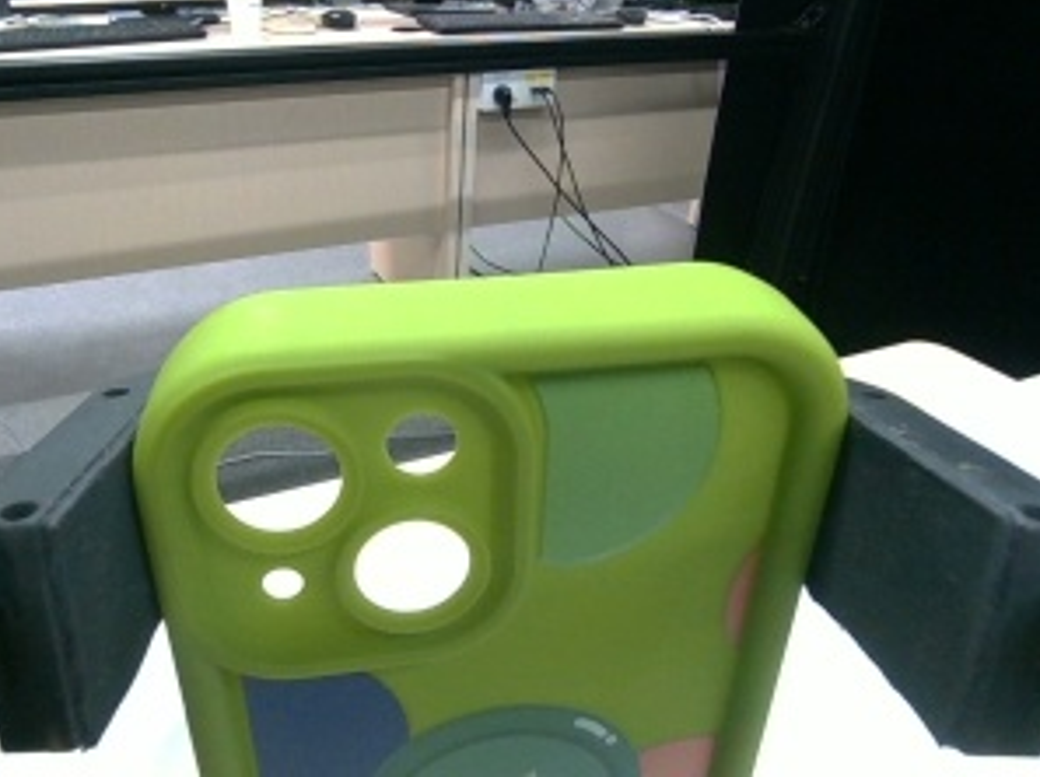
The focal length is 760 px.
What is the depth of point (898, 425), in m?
0.082
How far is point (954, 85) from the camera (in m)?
1.131
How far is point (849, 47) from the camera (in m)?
1.209
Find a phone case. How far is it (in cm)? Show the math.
Pixel: (505, 610)
Opposite edges: (145, 519), (817, 519)
Size in pixels = 817 - 145 = 672 px
True size ≈ 7.6 cm
Distance = focal length · true size / size in pixels = 760 · 7.6 / 672 = 8.6 cm
